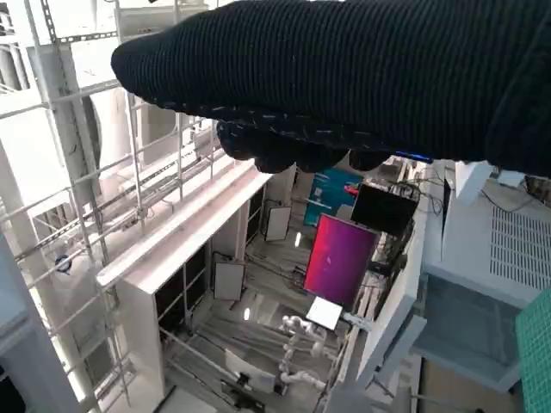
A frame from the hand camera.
**Could you estimate how far the glove at pixel 345,70 is from the camera? No need to be exact.**
6 centimeters.

**For the log: distance between the surface at 374,76 and the surface at 170,49? No need to be exact.**
4 centimeters.

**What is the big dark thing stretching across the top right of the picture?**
It looks like a hand in a black ribbed glove.

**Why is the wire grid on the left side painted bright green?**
It isn't green; it's white.

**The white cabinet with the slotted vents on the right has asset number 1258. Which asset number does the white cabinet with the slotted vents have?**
1258

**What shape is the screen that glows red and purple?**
Rectangular

